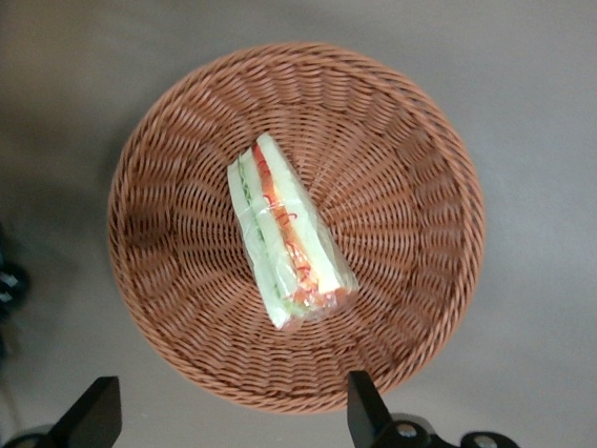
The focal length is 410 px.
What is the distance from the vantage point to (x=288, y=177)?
0.296 m

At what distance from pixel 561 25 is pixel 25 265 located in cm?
52.1

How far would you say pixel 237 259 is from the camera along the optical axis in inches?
14.34

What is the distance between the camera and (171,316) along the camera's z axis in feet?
1.158

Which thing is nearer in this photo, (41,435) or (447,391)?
(41,435)

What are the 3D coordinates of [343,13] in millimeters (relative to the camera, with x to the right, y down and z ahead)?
(37, -174, 341)

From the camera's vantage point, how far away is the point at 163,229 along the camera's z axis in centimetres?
35.9

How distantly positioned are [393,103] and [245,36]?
0.141m

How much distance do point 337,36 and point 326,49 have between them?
6.3 cm

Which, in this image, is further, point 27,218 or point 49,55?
point 27,218

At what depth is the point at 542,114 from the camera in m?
0.347

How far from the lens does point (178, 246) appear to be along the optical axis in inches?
14.48

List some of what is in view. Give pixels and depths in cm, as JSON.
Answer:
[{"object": "sandwich", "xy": [286, 236], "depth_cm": 26.5}, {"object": "basket", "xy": [177, 328], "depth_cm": 35.2}]

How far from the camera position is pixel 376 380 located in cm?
33.2

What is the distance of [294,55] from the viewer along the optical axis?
0.292 metres

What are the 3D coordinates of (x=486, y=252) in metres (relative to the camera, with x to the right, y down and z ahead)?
(0.169, 0.026, 0.368)

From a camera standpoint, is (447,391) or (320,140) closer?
(320,140)

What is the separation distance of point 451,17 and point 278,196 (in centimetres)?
21.1
